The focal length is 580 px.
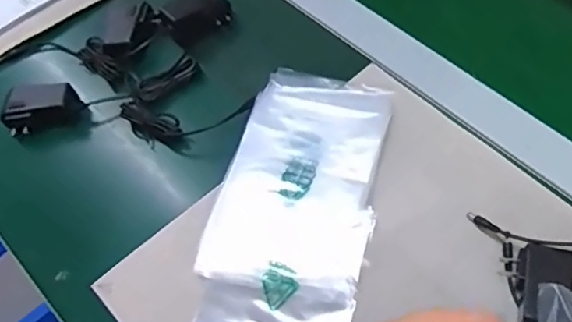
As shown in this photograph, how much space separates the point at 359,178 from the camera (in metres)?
0.546

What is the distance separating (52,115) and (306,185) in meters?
0.288

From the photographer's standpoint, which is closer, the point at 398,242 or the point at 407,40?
the point at 398,242

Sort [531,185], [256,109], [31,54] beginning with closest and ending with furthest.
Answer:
1. [531,185]
2. [256,109]
3. [31,54]

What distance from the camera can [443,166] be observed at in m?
0.525

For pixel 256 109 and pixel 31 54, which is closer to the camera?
pixel 256 109

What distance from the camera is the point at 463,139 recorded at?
0.529m

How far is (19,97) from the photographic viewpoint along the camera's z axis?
66.8 centimetres

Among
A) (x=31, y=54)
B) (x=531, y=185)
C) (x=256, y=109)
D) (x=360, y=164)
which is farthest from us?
(x=31, y=54)

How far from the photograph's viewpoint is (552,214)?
1.554 ft

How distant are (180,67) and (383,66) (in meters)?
0.218

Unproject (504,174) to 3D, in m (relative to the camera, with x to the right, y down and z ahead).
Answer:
(0.195, 0.011, 0.501)

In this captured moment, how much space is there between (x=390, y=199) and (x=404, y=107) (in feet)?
0.348

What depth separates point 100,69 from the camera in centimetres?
69.8

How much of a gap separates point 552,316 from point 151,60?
534 mm

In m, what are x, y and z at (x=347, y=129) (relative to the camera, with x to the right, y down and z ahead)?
(0.062, -0.031, 0.585)

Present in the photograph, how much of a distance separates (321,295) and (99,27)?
0.430 meters

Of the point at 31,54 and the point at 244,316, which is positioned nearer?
the point at 244,316

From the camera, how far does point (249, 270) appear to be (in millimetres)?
518

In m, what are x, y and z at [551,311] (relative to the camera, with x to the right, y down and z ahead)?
(0.150, 0.084, 0.306)

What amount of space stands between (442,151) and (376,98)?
0.338ft

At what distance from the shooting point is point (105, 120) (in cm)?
68.5

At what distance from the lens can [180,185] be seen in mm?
604
